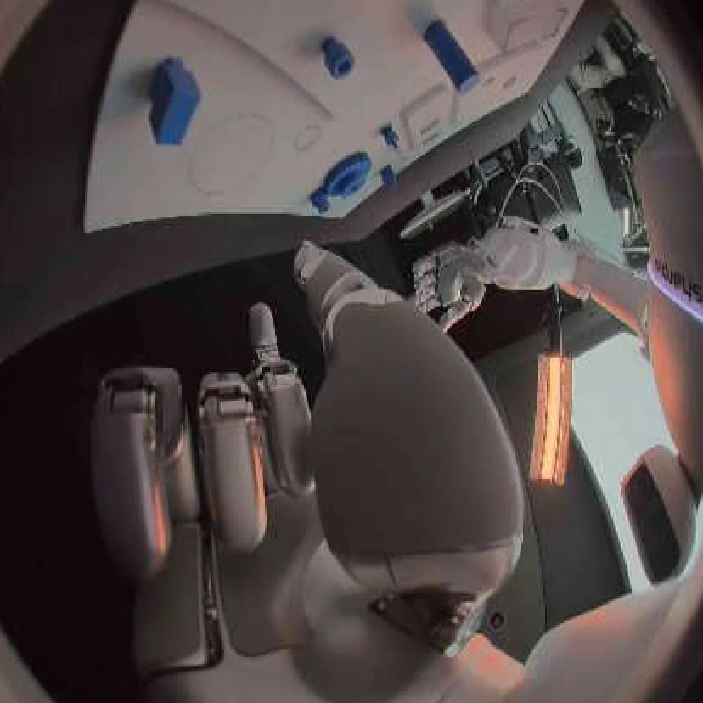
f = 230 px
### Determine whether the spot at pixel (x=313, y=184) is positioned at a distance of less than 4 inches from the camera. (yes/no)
no

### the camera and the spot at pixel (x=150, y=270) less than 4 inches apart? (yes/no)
no

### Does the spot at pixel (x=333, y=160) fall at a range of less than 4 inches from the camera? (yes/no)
no

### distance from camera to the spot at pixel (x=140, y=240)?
4.7 inches

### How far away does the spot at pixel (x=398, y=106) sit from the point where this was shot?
6.6 inches

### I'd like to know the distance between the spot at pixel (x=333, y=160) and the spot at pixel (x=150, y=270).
8.2 inches

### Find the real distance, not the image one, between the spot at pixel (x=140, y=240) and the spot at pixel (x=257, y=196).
4.3 inches

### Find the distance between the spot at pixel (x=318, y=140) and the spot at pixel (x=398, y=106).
3.3 inches

